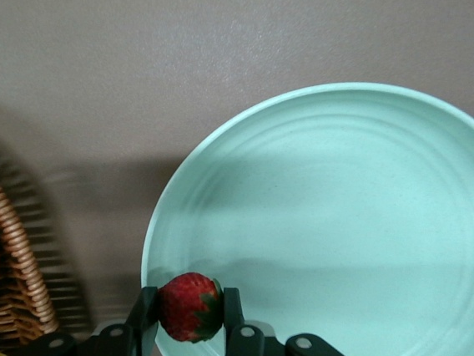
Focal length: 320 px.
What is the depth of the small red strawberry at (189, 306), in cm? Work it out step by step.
Actual size ≈ 3.1 cm
Edges: (188, 272), (192, 341)
Size in pixels = √((192 − 188)² + (341 − 272)²) = 69 px
Distance = focal length × actual size / size in pixels = 320 × 3.1 / 69 = 14.4 cm
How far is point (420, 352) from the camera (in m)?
0.187
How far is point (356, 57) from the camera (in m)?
0.165
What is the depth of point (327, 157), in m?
0.170
